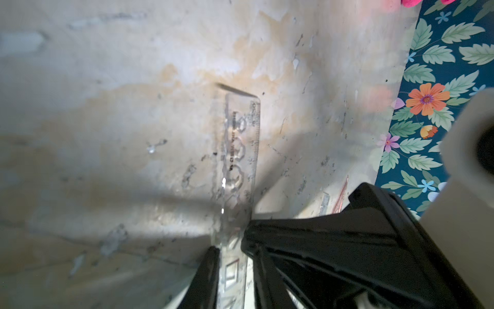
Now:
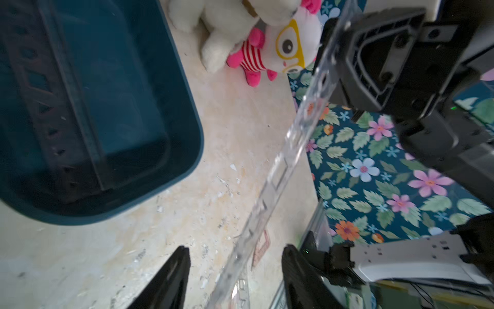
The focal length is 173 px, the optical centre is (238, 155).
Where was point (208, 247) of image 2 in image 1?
[307, 180]
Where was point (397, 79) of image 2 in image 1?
moved
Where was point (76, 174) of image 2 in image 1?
out of view
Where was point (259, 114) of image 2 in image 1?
[389, 55]
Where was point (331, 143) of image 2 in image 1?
[423, 150]
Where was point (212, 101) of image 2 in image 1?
out of view
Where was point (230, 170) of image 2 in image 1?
[353, 96]
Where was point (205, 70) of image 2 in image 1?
out of view
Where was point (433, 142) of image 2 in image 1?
moved
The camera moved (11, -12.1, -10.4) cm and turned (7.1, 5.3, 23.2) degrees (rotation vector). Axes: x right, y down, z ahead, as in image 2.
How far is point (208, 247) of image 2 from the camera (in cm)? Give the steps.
Match in image 1: (307, 180)
Lens distortion: small, but non-square pixels can throw off triangulation
Estimated depth ≈ 27.9 cm
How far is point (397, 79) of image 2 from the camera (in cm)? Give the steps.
Match in image 1: it moved, so can't triangulate
Estimated depth ≈ 12.0 cm
